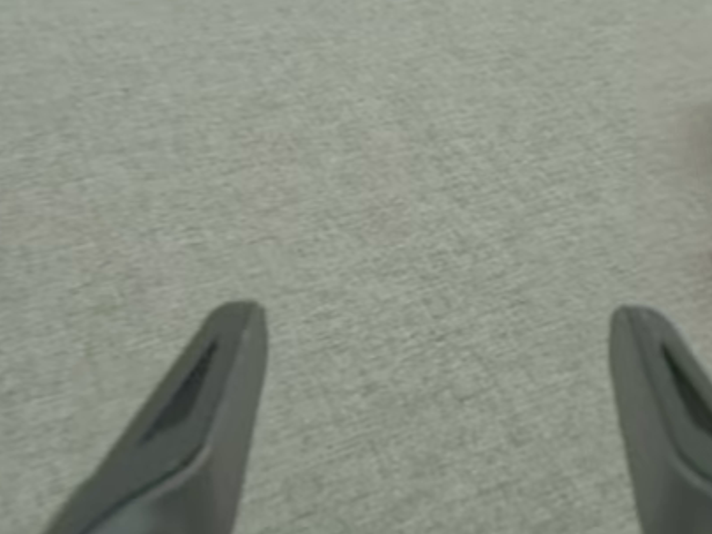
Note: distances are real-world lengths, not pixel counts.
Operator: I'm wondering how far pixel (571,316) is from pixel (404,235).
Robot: 0.042 metres.
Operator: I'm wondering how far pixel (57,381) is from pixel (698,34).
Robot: 0.233 metres.
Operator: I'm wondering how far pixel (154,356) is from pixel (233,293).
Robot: 0.022 metres.
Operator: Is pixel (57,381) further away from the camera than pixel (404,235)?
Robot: No.
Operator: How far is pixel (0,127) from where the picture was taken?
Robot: 0.221 metres.
